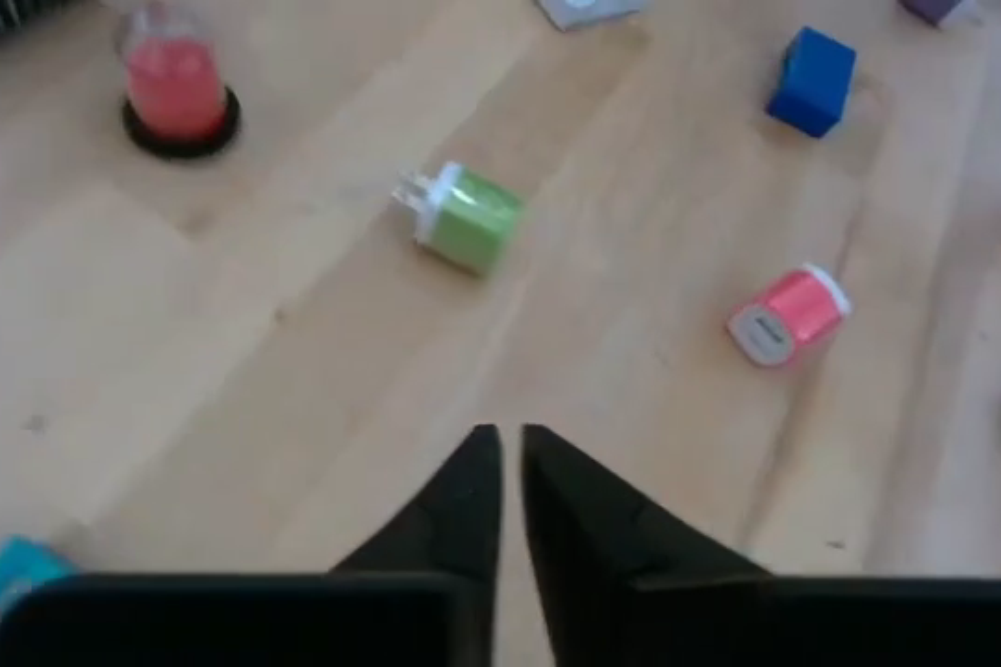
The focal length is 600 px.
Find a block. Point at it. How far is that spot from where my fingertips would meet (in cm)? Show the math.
Where the fingertips would meet: pixel (507, 446), depth ≈ 11.0 cm
Block: pixel (807, 104), depth ≈ 31.4 cm
Ahead = object depth − fingertip depth = 31.4 − 11.0 = 20.4 cm
Right of the fingertips ≈ 17.8 cm
Down from the fingertips ≈ -14.4 cm
Total distance = √(ahead² + right² + down²) = √(20.4² + 17.8² + (-14.4)²) = 30.7 cm
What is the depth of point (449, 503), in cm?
7.4
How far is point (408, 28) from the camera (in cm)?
29.6
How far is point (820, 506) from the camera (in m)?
0.234
